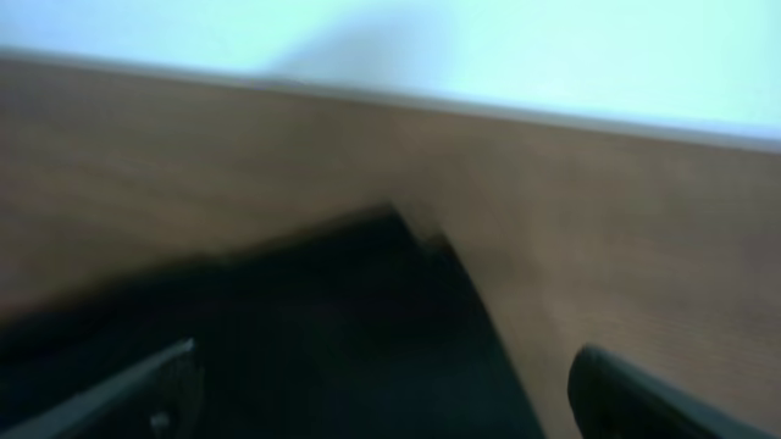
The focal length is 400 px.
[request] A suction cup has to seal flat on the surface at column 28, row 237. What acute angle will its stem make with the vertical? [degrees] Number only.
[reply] 0
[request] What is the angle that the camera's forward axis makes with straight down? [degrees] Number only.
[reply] 30
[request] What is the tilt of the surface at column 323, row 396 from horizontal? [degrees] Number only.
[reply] 1
